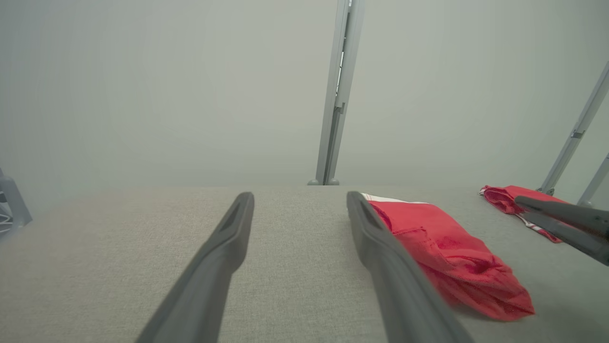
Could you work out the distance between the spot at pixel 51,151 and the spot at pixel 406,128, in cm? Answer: Close to 110.6 cm.
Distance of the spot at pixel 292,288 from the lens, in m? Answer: Maybe 0.241 m.
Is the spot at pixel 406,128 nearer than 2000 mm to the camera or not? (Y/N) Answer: Y
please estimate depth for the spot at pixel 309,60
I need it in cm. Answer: I'd estimate 65.8 cm.
